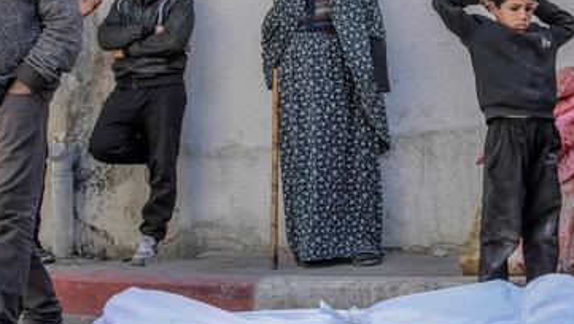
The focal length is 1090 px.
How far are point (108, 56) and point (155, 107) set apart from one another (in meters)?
0.95

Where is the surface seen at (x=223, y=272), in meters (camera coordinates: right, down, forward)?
(-0.33, 0.57, 5.69)

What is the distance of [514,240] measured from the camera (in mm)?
4520

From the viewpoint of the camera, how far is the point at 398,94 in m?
6.25

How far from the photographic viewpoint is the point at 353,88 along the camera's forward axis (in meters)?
5.94

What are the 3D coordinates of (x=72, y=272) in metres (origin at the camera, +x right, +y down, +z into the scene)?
(-1.13, 0.58, 5.86)

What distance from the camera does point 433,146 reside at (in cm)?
615

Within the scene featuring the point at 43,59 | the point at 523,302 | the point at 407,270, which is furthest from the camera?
the point at 407,270

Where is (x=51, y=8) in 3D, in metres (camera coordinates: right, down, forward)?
(-0.90, -0.59, 4.24)

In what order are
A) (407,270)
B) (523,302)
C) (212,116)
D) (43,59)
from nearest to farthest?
1. (523,302)
2. (43,59)
3. (407,270)
4. (212,116)

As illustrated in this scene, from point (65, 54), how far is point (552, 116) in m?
2.04

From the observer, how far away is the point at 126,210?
6.90m

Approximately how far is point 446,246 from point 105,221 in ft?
7.25

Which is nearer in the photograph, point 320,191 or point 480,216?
point 480,216

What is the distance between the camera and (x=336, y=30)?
588 cm

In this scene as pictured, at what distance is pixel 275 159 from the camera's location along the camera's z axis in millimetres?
5902

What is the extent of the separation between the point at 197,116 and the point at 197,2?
2.32ft

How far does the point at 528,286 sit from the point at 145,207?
3.25 m

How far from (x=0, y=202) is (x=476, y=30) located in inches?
82.2

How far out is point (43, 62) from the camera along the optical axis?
163 inches

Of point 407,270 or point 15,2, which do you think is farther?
point 407,270

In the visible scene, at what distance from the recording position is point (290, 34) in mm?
5966

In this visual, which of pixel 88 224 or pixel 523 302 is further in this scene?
pixel 88 224
